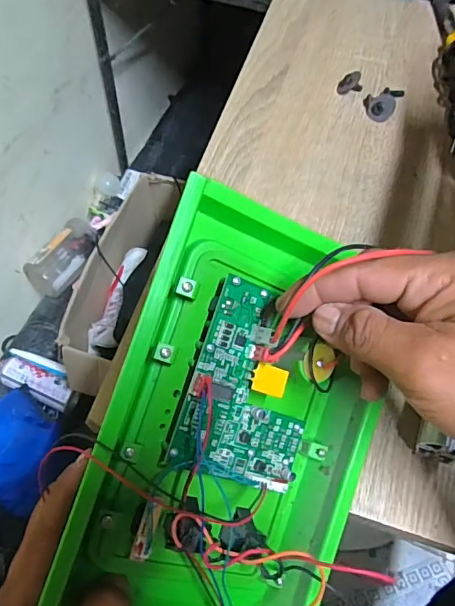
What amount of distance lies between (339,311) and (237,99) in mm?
355

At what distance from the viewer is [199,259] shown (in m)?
0.283

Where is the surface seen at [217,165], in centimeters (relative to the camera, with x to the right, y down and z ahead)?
(-1.2, -13.2, 47.8)

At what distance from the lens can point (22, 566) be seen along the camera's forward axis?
9.64 inches

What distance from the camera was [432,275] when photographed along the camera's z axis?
0.742 ft

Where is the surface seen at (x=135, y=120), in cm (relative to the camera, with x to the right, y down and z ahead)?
(-25.1, -48.5, 130.4)

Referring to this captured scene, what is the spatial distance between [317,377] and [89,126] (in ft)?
3.426

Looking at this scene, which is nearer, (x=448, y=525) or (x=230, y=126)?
(x=448, y=525)

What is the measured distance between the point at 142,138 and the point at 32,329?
0.646 m

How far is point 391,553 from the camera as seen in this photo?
0.975 meters

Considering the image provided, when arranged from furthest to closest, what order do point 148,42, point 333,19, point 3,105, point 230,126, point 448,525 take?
1. point 148,42
2. point 3,105
3. point 333,19
4. point 230,126
5. point 448,525

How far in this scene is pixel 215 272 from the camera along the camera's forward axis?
28.7cm

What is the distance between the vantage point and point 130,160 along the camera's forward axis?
1.311m

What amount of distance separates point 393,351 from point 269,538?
0.168 metres

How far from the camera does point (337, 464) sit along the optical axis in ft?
1.039

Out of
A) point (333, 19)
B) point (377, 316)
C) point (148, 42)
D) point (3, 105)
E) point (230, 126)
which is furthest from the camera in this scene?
point (148, 42)

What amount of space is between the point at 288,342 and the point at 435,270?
82 mm

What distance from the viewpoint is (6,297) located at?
3.419 ft

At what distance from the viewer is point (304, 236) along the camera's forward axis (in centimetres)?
30.6

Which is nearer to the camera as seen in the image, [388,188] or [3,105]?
[388,188]

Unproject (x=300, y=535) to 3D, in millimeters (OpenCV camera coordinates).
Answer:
(48, 155, 313)

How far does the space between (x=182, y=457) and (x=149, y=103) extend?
4.306 ft

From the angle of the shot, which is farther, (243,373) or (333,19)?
(333,19)
